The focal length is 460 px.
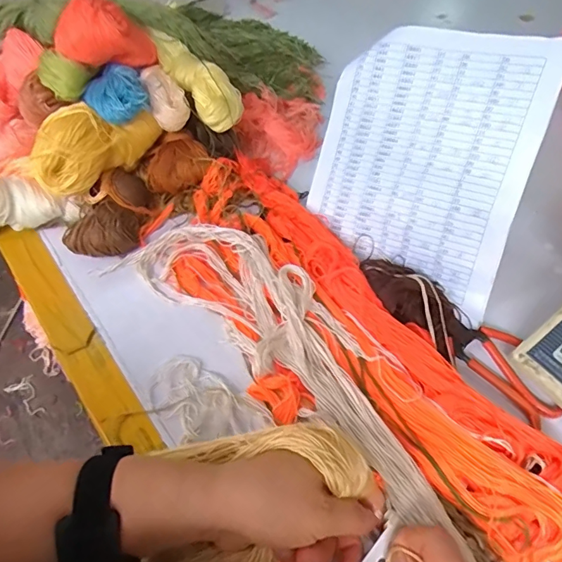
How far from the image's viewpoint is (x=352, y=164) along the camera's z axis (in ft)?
1.648

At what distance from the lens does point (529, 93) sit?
1.351ft

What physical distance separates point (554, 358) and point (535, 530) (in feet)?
0.483

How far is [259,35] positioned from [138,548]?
2.099 ft

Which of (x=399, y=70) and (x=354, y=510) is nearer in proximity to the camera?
(x=354, y=510)

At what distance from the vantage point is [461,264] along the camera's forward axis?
1.495 feet

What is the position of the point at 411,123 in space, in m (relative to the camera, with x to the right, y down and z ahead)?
(0.132, -0.159, 0.466)

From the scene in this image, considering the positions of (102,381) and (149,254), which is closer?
(102,381)

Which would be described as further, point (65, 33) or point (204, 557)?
point (65, 33)

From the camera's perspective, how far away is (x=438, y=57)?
1.473ft

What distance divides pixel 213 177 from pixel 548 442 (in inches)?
15.67

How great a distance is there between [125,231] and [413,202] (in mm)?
295

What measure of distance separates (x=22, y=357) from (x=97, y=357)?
78.0 centimetres

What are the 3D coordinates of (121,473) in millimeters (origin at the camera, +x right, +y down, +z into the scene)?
(-99, 120, 286)

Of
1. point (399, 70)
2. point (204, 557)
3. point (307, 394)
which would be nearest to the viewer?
point (204, 557)

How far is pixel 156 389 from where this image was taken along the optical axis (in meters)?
0.406

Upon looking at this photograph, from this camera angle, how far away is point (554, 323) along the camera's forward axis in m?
0.418

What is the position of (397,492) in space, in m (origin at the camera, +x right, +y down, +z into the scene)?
(0.086, 0.157, 0.343)

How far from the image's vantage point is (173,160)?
19.58 inches

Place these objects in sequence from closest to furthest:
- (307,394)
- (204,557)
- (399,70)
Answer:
(204,557)
(307,394)
(399,70)

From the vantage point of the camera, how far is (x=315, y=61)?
710mm

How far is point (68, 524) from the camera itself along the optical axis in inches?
10.63

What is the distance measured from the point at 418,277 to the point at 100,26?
386mm
